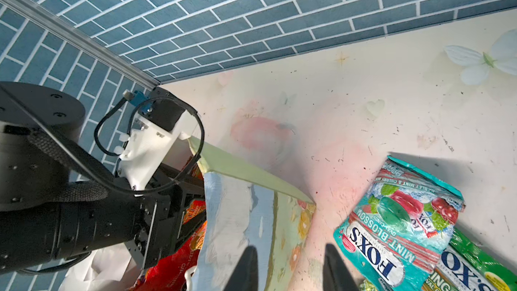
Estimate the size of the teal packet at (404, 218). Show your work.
Real size ≈ 16.2 cm
Opposite edges: (366, 278), (433, 175)
Size in the image = √((433 - 366)² + (278 - 175)²) = 123 px
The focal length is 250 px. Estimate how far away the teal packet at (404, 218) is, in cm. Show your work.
Distance from the camera = focal length · real size / size in the image = 250 · 16.2 / 123 = 32.9 cm
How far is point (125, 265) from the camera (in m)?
0.290
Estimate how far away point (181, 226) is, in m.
0.237
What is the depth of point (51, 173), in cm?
16.6
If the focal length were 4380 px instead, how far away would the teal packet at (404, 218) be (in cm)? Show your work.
Distance from the camera = focal length · real size / size in the image = 4380 · 16.2 / 123 = 576.9 cm
